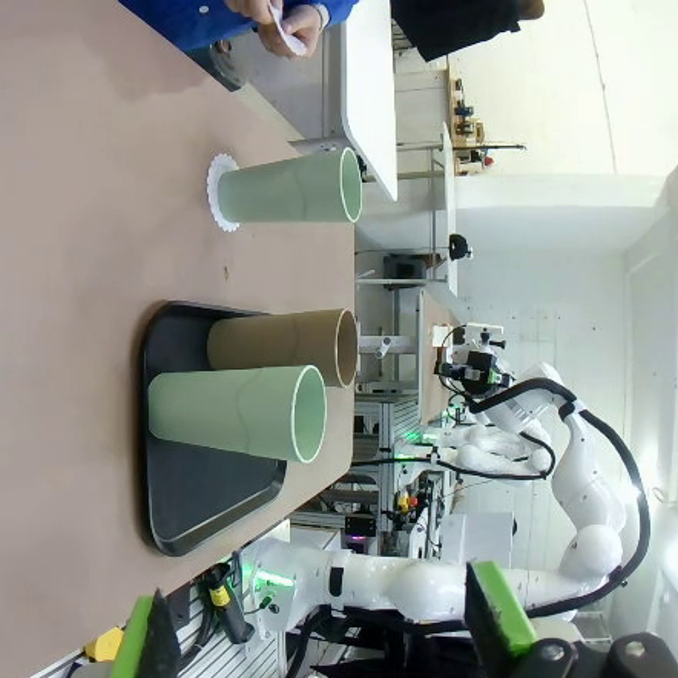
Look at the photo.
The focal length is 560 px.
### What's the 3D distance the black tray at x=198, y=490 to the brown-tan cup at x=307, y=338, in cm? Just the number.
21.3

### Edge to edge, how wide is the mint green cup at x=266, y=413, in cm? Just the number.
6.8

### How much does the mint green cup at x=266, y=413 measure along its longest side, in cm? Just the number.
16.4

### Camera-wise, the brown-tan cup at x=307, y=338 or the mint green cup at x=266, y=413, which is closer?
mint green cup

